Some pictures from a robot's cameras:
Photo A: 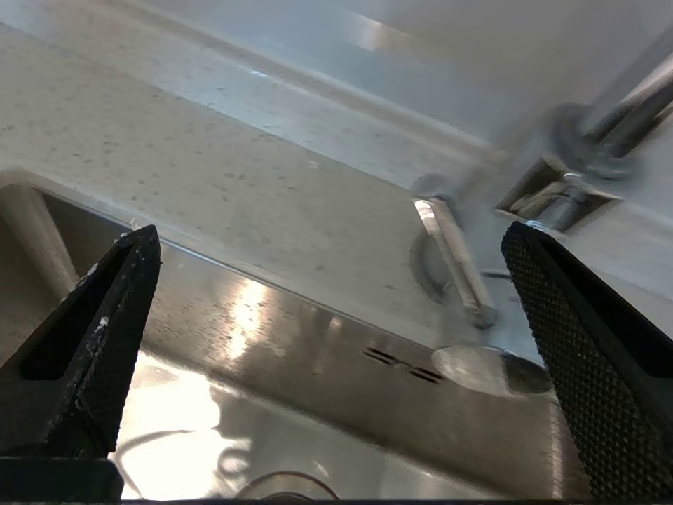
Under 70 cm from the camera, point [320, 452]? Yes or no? yes
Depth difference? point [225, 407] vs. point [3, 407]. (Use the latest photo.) around 36.0 cm
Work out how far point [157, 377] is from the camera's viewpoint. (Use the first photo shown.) around 42.7 cm
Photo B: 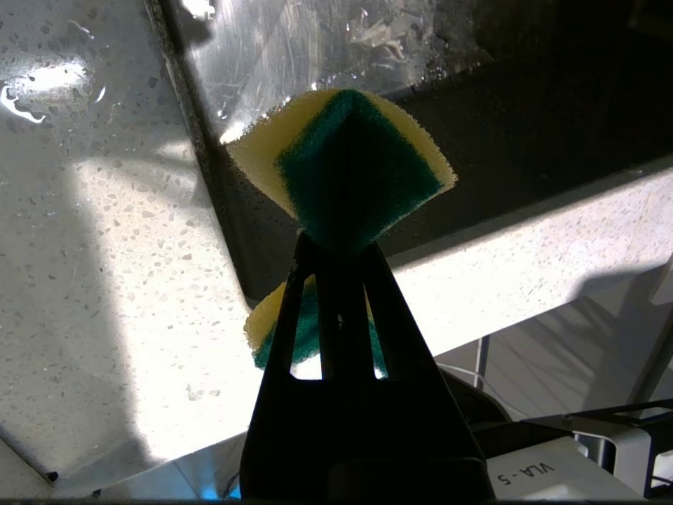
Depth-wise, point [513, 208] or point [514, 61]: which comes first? point [513, 208]
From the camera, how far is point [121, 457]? around 28.1 cm
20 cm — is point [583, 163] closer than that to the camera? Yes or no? no
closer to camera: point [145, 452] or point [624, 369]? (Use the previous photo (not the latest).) point [624, 369]
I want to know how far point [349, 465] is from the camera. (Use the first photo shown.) around 42.5 cm
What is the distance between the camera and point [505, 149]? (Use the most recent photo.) around 36.5 cm
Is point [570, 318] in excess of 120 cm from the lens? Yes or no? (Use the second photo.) no
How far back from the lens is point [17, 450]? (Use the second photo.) around 24.5 cm
